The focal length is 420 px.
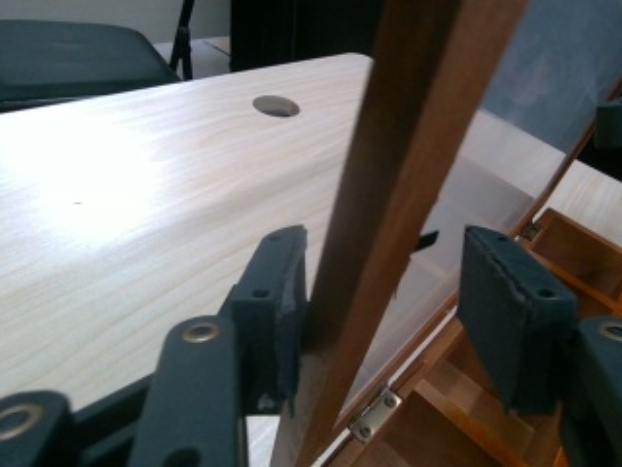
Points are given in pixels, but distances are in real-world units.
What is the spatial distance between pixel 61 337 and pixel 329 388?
187 mm

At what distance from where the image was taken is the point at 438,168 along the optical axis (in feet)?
0.173

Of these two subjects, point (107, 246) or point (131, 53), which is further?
point (131, 53)

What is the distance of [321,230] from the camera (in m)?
0.311

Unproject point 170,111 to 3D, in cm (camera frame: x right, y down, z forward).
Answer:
(-13.0, -11.3, 40.1)

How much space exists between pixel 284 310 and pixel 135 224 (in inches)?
9.35

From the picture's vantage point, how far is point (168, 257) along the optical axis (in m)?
0.267

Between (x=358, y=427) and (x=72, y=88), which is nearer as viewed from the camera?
(x=358, y=427)

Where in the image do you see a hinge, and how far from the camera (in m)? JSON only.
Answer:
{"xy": [374, 413], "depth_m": 0.157}

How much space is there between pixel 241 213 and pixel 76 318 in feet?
0.411

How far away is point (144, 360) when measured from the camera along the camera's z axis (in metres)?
0.214

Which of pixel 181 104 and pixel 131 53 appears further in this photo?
pixel 131 53

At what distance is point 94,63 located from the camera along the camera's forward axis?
93.8 centimetres

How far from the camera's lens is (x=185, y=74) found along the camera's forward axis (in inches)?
40.40

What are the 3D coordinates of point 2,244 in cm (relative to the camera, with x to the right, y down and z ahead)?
(-17.7, 0.6, 25.5)

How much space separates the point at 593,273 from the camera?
0.896 feet

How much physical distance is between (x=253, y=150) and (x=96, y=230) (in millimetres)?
151

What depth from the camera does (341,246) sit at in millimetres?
60
